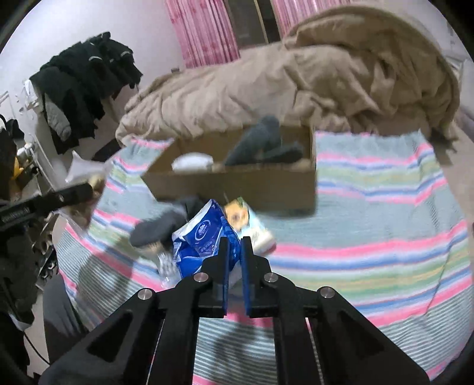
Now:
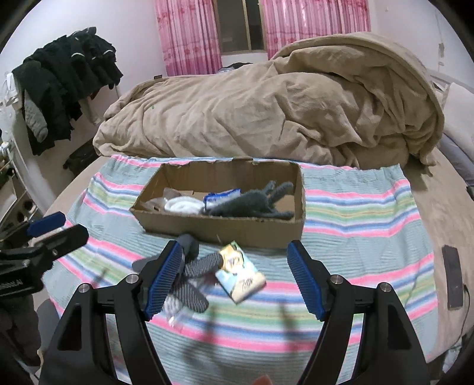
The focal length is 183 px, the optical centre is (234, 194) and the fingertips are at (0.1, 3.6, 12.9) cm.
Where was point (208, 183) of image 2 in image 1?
[220, 151]
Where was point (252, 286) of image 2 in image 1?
[257, 244]
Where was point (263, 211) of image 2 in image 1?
[267, 149]
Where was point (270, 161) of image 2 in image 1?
[281, 123]
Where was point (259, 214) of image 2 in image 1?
[263, 157]
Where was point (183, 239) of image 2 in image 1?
[189, 199]
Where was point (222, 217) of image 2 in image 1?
[227, 168]
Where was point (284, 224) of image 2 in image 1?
[294, 173]
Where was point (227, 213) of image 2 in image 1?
[231, 162]
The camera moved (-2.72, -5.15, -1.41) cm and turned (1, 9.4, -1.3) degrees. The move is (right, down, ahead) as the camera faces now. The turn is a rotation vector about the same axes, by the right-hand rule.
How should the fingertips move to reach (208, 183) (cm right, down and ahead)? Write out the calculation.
In image 1: (220, 151)
Lens distortion: small
Without the rotation = (220, 151) rotated by (-1, -9.4, 1.3) degrees = (190, 153)
Shift in y = 153 - 183 = -30 px
Pixels from centre = 153 - 194 = -41 px
Depth = (focal length · move down - pixels from centre · move ahead) / shift = (183 · (-5.15) - (-41) · (-1.41)) / (-30) = (-942.45 - 57.81) / (-30) = -1000.26 / (-30) = 33.3 cm
Right of the camera = (x - centre x) · depth / focal length = (208 - 234) · 33.3 / 183 = -4.7 cm
Down from the camera = (y - centre y) · depth / focal length = (183 - 194) · 33.3 / 183 = -2.0 cm
Offset = (right, down, depth) - fingertips = (-4.7, -2.0, 33.3) - (0.1, 3.6, 12.9) = (-4.8, -5.6, 20.4) cm
Is that point where the fingertips would close? no
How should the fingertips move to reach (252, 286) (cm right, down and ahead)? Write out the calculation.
In image 1: (257, 244)
Lens distortion: too large to triangulate
Estimated depth ≈ 18.8 cm
Right of the camera ≈ 2.1 cm
Down from the camera ≈ 10.5 cm
Offset = (right, down, depth) - fingertips = (2.1, 10.5, 18.8) - (0.1, 3.6, 12.9) = (2.0, 6.9, 5.9) cm
Is that point where the fingertips would close? no
